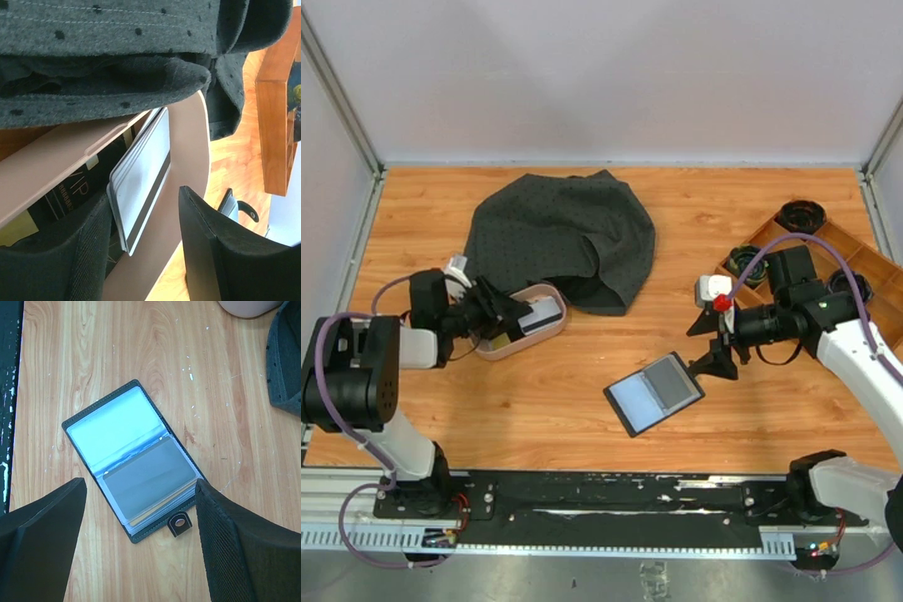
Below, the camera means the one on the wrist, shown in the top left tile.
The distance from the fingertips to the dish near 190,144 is 0.066 m.
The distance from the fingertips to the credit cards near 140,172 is 0.013 m.
